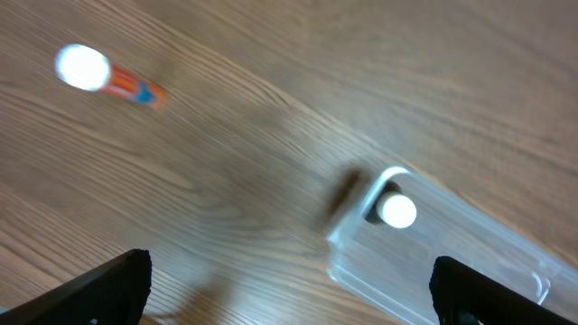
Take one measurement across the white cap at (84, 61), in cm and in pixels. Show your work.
Actual size ≈ 3.3 cm
Opposite edges: (76, 87), (89, 48)
Apparent size = √((89 − 76)² + (87 − 48)²) = 41 px
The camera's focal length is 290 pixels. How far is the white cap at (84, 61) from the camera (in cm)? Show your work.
Distance from the camera = focal length × actual size ÷ apparent size = 290 × 3.3 ÷ 41 = 23.3 cm
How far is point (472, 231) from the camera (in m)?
0.386
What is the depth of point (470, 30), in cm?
37.4
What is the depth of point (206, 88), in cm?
37.1
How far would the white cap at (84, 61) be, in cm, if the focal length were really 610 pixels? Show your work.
Distance from the camera = focal length × actual size ÷ apparent size = 610 × 3.3 ÷ 41 = 49.1 cm
